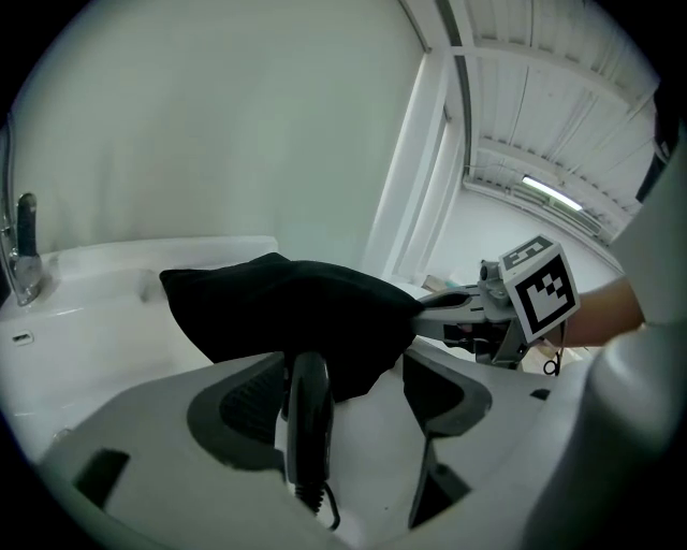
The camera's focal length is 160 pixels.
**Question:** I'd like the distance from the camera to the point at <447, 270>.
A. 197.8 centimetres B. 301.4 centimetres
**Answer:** B. 301.4 centimetres

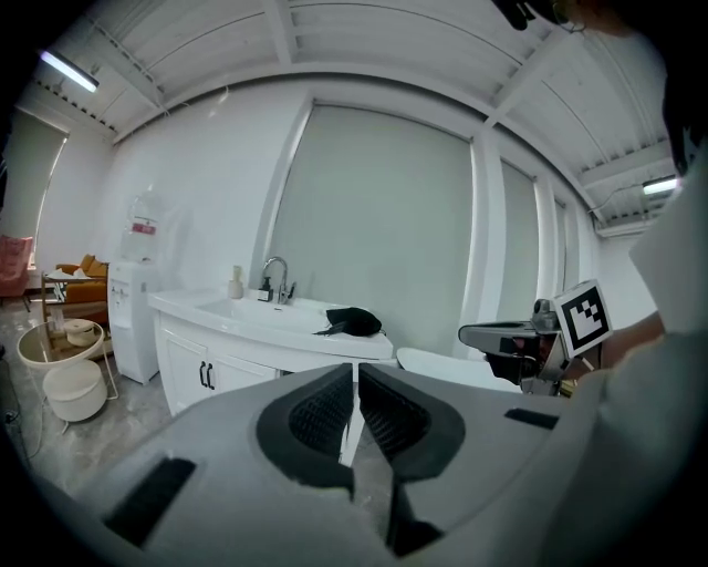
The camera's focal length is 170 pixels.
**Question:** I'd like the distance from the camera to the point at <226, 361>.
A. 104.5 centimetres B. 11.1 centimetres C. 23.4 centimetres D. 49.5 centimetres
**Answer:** D. 49.5 centimetres

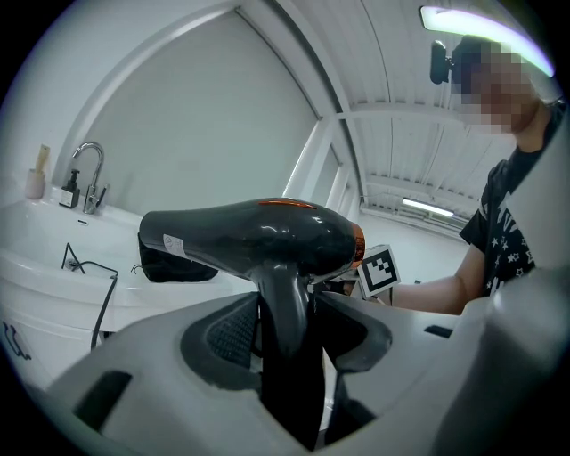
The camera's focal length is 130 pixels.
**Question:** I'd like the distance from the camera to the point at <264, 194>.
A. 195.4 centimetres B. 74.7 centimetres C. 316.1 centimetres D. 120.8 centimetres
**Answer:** D. 120.8 centimetres

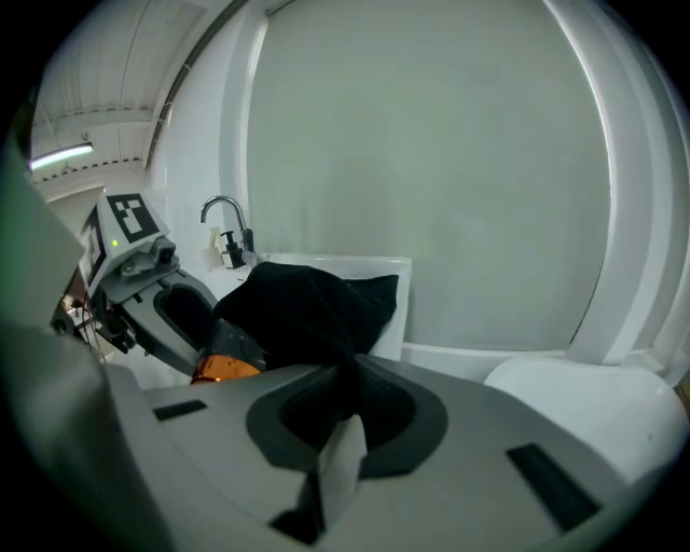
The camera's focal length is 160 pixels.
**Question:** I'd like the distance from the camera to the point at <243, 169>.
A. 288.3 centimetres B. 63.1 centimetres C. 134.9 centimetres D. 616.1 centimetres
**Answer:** B. 63.1 centimetres

